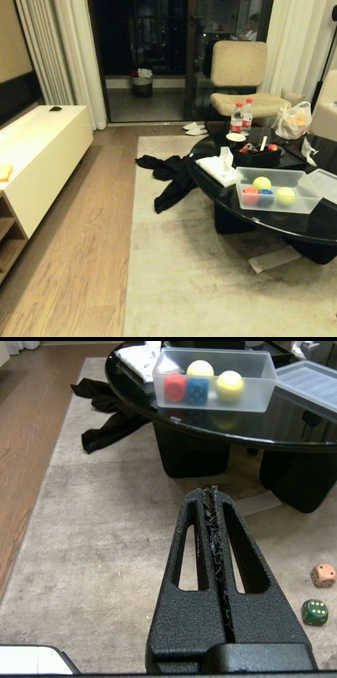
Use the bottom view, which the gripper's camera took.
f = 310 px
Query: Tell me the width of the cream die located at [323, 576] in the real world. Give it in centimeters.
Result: about 6.3 cm
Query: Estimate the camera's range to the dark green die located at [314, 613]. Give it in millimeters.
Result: about 716 mm
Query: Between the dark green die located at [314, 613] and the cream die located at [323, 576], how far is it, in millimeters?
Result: about 121 mm
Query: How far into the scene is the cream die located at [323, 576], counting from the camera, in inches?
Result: about 31.4 in
